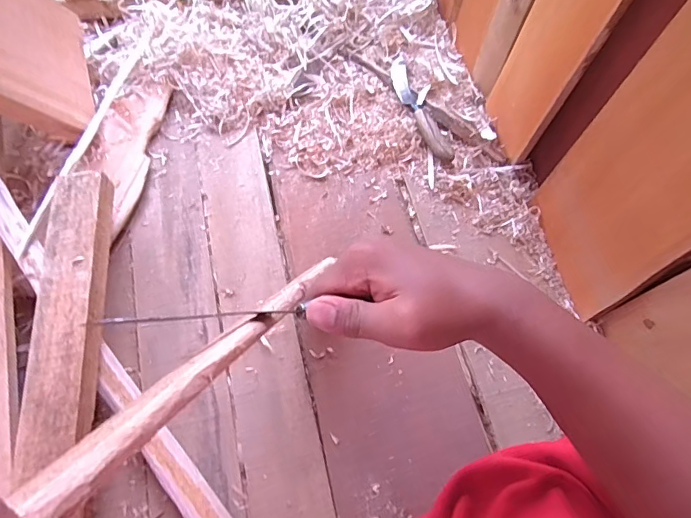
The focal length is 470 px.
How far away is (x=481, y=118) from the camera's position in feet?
2.20

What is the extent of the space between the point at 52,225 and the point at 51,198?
3.3 centimetres

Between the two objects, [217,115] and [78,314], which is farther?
[217,115]

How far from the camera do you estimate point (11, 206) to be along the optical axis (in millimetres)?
521

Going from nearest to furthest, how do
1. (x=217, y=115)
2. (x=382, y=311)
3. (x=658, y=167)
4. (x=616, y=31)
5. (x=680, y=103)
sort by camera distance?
(x=382, y=311) → (x=680, y=103) → (x=658, y=167) → (x=616, y=31) → (x=217, y=115)

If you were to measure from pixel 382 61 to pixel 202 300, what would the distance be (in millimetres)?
448

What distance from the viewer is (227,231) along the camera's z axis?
0.60 m

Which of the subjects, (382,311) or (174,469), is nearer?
(382,311)

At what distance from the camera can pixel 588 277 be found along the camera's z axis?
53.3 centimetres

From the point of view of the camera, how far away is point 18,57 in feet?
1.81

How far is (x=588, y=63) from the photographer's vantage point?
471 millimetres

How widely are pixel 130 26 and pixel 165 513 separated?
2.180ft

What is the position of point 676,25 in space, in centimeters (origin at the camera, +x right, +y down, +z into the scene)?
(26.6, -18.8, 36.4)

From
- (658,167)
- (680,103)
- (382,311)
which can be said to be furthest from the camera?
(658,167)

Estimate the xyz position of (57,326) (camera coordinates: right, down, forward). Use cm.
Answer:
(-27.5, 6.5, 46.4)

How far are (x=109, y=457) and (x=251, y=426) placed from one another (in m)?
0.40

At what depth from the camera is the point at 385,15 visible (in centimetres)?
72.7

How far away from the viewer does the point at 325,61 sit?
0.71m

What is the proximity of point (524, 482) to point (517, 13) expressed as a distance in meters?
0.53

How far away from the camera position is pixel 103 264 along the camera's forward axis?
0.51 m

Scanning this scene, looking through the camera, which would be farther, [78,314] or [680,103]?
[78,314]

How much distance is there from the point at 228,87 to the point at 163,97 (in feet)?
0.29

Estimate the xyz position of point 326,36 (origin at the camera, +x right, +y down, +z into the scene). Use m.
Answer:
(-0.029, -0.342, 0.720)
